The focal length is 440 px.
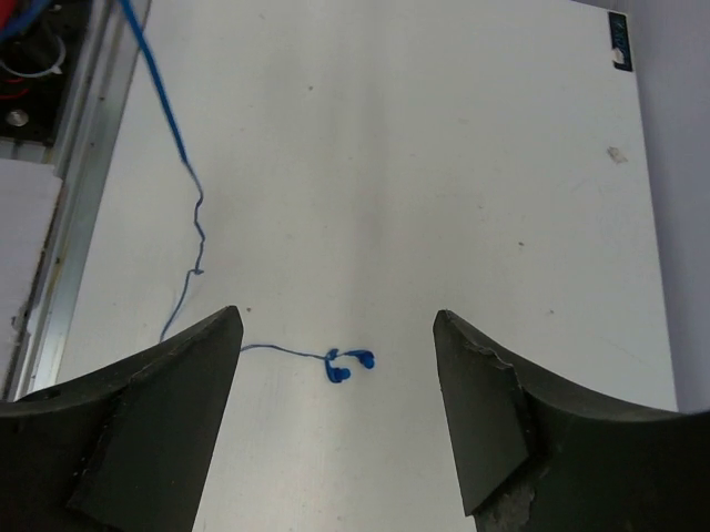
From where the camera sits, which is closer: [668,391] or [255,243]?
[255,243]

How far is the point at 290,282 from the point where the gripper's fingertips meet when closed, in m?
0.335

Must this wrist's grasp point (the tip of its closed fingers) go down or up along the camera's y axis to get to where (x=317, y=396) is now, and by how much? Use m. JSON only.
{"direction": "down", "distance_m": 0.113}

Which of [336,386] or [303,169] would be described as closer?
[336,386]

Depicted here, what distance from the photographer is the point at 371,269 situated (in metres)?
0.500

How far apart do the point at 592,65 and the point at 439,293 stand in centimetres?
44.9

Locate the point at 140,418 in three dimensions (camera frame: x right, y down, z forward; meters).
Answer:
(-0.041, 0.028, 0.082)

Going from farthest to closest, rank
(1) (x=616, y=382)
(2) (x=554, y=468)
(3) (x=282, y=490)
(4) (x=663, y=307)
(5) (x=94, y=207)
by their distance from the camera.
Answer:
(4) (x=663, y=307) → (1) (x=616, y=382) → (5) (x=94, y=207) → (3) (x=282, y=490) → (2) (x=554, y=468)

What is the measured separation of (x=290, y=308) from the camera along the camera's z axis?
0.471m

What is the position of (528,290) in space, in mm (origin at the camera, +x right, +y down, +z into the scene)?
(212, 23, 531)

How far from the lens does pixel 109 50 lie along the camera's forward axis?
1.689ft

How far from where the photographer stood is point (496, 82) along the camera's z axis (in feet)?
1.986

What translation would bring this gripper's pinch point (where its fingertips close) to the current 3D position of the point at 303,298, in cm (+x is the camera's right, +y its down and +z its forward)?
(-5.0, 1.2, 32.7)

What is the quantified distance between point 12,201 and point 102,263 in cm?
11.3

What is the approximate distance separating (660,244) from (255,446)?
0.582 m

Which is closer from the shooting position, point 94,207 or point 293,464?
point 293,464

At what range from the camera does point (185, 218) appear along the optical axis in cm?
47.4

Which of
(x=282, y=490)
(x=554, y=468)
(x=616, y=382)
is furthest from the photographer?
(x=616, y=382)

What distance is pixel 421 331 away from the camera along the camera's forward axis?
0.493 m

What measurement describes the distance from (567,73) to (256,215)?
0.504 meters

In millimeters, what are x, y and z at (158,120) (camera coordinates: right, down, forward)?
(-227, -175, 495)

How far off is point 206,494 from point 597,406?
0.430 m

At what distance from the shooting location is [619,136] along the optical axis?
62.4 centimetres

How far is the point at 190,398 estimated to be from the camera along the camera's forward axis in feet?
0.350

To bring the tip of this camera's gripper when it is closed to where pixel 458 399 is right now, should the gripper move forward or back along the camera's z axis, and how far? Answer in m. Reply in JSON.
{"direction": "back", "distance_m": 0.027}

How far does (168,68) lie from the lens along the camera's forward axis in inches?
20.26

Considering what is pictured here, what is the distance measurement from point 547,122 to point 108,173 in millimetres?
565
